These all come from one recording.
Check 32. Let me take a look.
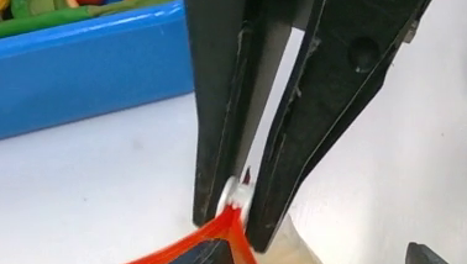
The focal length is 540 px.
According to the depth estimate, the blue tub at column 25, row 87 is 53.3 cm from the camera.
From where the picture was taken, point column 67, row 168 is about 55.7 cm away.
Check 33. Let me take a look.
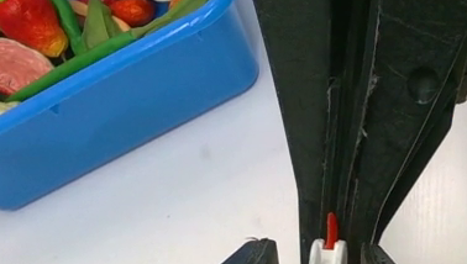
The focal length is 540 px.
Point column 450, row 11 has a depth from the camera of 11.4 cm.
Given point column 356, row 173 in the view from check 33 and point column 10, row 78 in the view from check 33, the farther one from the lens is point column 10, row 78 in the view from check 33.
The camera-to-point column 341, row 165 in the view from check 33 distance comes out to 14.9 cm.
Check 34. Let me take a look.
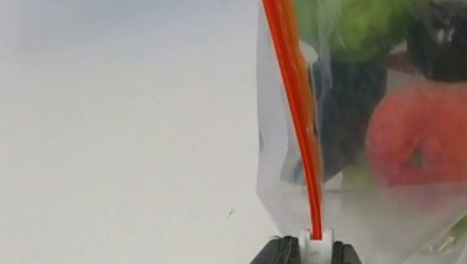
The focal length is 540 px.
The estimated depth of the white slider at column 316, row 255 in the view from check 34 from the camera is 13.9 cm.
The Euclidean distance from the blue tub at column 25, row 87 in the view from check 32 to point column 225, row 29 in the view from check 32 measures 43.3 cm.
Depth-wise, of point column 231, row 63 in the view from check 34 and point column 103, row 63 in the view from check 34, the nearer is point column 231, row 63 in the view from check 34.
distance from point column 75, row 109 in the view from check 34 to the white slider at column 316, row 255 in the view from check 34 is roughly 48.1 cm
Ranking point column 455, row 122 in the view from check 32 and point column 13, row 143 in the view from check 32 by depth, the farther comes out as point column 13, row 143 in the view from check 32.
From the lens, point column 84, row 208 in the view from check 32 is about 52.1 cm away.
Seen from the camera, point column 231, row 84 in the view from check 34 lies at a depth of 49.9 cm.
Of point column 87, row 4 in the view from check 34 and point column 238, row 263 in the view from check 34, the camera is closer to point column 238, row 263 in the view from check 34.
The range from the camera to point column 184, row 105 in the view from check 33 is 55.9 cm.
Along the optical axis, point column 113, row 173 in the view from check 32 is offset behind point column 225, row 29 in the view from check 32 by 40.3 cm.
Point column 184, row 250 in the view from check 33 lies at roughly 49.7 cm from the camera.
